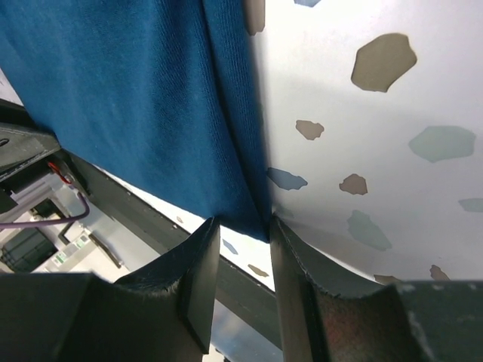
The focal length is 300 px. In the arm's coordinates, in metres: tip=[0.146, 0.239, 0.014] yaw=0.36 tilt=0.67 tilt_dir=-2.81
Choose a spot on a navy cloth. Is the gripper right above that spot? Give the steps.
Navy cloth: at (141, 87)
Going straight down, the gripper lands at: (244, 221)
Offset right in the picture ≈ -0.048 m
Offset up in the picture ≈ 0.061 m
Picture right, in the arm's axes = (cos(yaw), sin(yaw)) = (cos(0.36), sin(0.36)) = (0.936, 0.352)
Picture up, in the arm's axes = (-sin(yaw), cos(yaw)) = (-0.352, 0.936)
Move = offset right × picture right + offset up × picture up = -0.048 × (0.936, 0.352) + 0.061 × (-0.352, 0.936) = (-0.066, 0.040) m
New position = tip + move = (0.146, 0.239) + (-0.066, 0.040) = (0.080, 0.279) m
Distance to move = √((-0.066)² + 0.040²) = 0.077 m
Lined up (within 0.02 m)? 0.077 ≥ 0.02, so no
